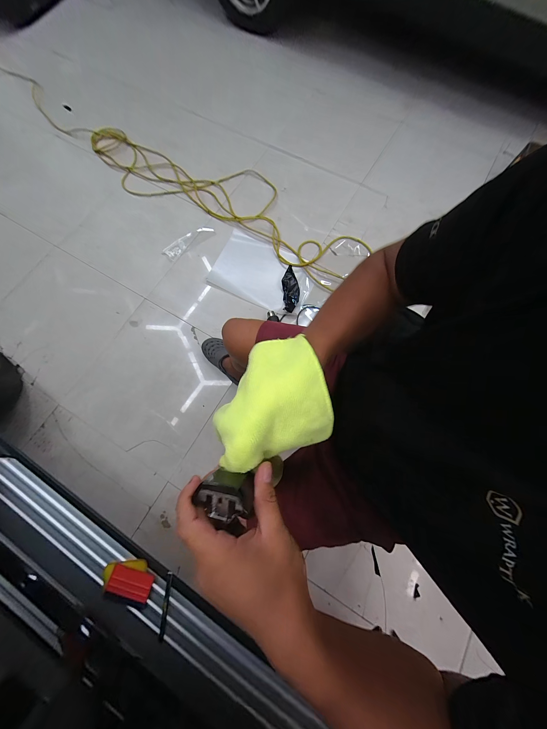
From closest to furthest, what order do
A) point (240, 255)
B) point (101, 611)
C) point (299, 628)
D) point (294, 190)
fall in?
point (299, 628), point (101, 611), point (240, 255), point (294, 190)

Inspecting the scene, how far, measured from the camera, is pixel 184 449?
37.50 inches

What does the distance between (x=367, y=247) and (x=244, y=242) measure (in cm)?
61.3

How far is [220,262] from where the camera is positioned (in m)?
1.152

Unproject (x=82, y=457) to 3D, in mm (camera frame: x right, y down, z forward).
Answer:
(-763, 371, 937)

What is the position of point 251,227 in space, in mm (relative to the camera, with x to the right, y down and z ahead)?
(-111, -701, 1202)

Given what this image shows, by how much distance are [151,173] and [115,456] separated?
1.514m

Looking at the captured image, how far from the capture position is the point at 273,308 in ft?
3.594

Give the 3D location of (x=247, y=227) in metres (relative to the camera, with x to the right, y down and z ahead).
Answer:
(-0.136, -0.706, 1.211)

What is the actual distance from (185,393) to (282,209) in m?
1.232

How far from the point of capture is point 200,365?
1.047 meters

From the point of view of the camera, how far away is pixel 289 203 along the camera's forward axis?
1.399 meters

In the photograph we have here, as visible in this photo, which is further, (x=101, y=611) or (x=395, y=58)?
(x=395, y=58)

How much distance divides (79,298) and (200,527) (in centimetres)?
140.8

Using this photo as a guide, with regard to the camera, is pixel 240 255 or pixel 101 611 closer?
pixel 101 611

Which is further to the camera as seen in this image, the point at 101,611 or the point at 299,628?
the point at 101,611

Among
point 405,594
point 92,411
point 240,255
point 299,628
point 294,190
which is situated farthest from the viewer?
point 294,190

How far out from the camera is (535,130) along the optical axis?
3.923 ft

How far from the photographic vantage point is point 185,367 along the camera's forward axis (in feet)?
3.452

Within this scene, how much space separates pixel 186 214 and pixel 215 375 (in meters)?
0.929

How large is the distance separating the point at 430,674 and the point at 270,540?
0.247 metres

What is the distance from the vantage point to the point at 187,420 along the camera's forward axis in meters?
0.986

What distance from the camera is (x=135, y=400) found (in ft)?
3.268
